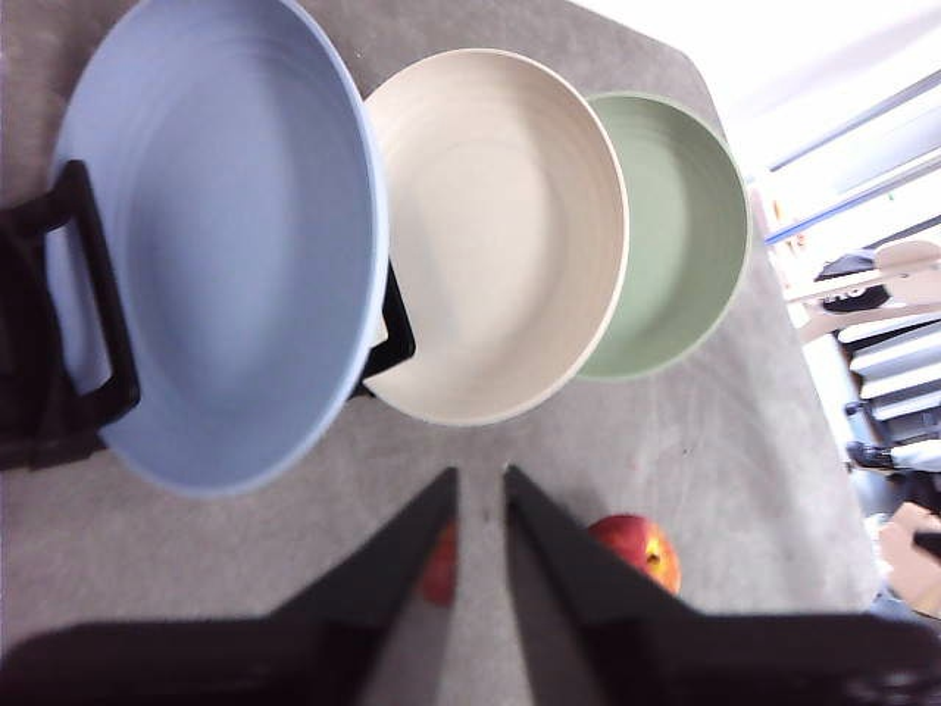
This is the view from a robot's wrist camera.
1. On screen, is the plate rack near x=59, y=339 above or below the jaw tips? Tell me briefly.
In the image, the plate rack near x=59, y=339 is above the jaw tips.
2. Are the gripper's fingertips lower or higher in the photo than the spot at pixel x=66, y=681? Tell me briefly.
In the photo, the gripper's fingertips appear higher than the spot at pixel x=66, y=681.
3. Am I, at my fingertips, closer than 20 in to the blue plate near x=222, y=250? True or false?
true
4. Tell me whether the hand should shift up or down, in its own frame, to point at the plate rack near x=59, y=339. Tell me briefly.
Go down.
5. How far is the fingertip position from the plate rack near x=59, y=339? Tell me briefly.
approx 10.4 in
